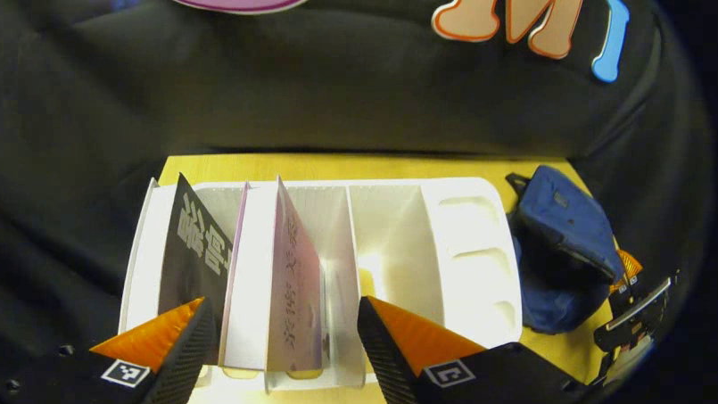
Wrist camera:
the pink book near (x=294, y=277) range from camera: 22 centimetres
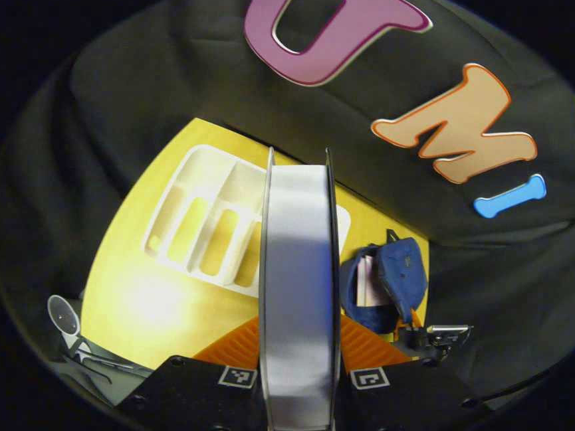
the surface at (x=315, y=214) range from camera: 12 centimetres
